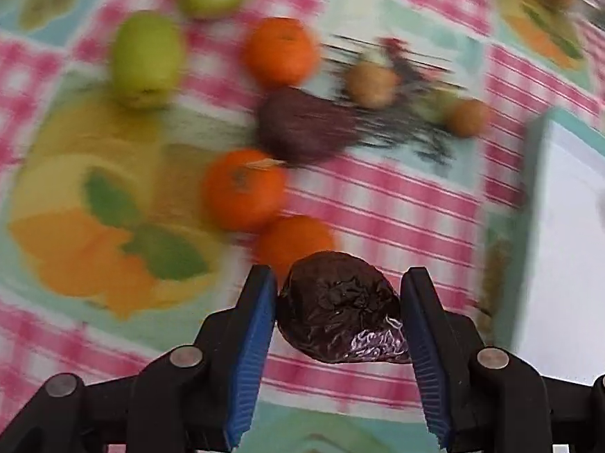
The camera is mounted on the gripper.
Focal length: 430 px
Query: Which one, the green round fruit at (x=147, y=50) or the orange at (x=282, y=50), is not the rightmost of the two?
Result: The green round fruit
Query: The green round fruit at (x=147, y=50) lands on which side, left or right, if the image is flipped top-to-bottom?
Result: Left
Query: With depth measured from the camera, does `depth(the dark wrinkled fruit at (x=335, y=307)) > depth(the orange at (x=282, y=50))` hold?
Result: No
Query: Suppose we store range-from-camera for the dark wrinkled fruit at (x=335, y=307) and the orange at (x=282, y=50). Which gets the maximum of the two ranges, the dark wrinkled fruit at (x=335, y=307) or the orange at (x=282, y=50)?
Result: The orange
